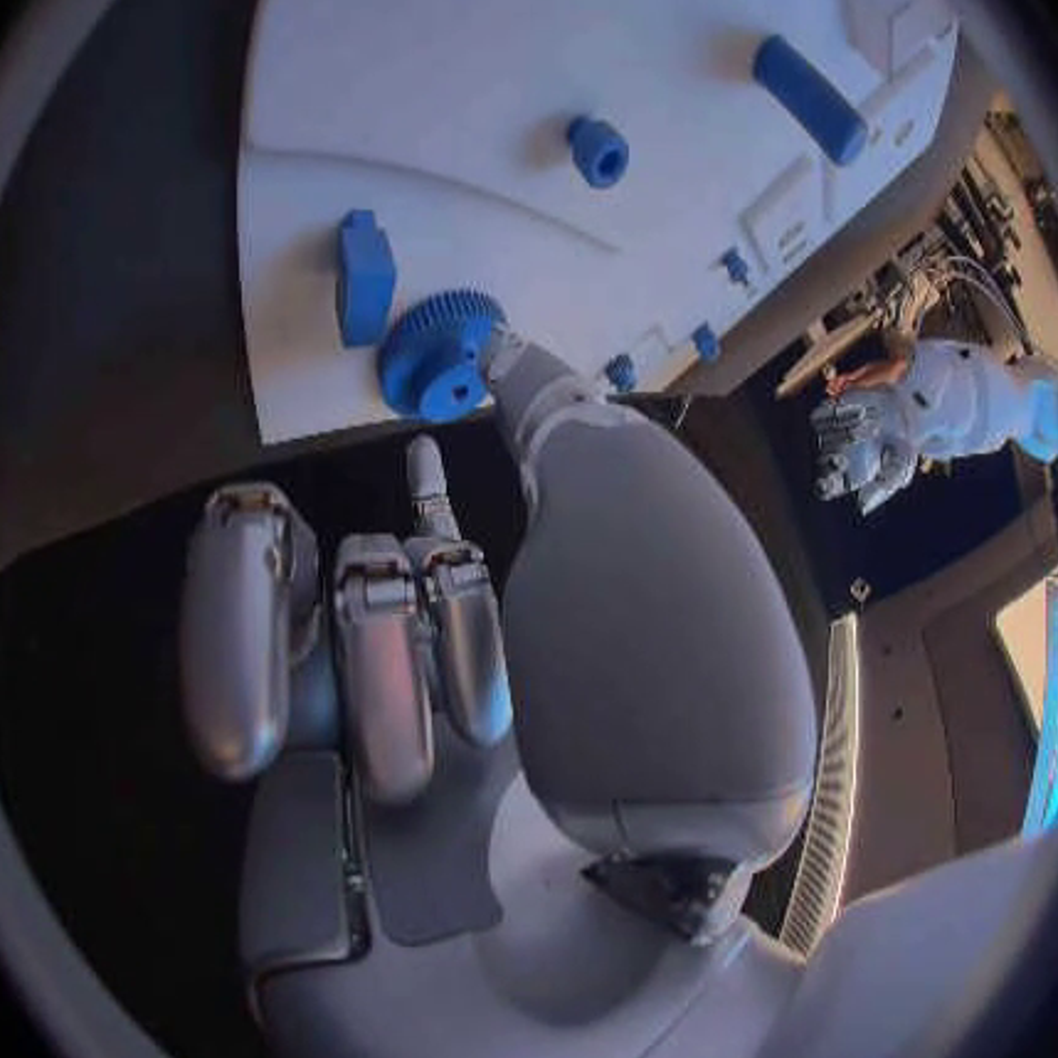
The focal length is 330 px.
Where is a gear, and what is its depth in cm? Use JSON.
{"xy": [445, 353], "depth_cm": 12.0}
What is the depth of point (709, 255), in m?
0.16
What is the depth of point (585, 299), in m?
0.16
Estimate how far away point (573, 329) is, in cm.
18.0
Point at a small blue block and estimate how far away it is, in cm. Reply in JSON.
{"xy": [361, 279], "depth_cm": 6.5}
